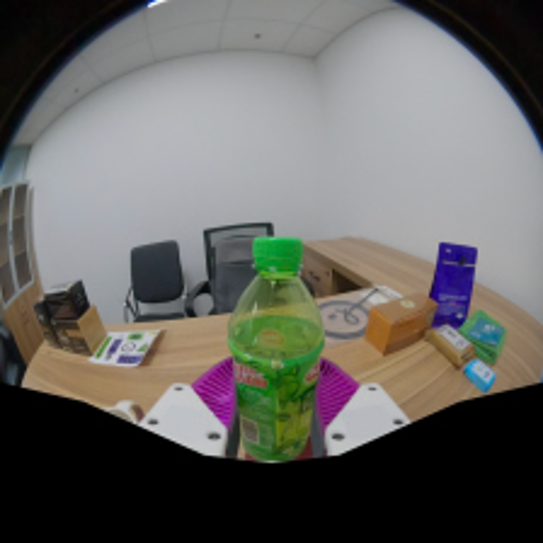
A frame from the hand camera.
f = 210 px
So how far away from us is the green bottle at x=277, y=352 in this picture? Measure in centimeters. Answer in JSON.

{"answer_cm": 9.0}

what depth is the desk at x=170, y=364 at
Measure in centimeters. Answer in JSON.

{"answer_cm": 33.8}

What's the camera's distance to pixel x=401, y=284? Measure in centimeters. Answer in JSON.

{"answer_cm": 60.5}

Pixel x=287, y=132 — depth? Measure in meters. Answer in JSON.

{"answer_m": 1.393}

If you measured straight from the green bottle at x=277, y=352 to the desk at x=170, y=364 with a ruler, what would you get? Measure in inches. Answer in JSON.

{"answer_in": 13.6}

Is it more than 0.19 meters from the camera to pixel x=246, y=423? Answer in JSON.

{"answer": false}

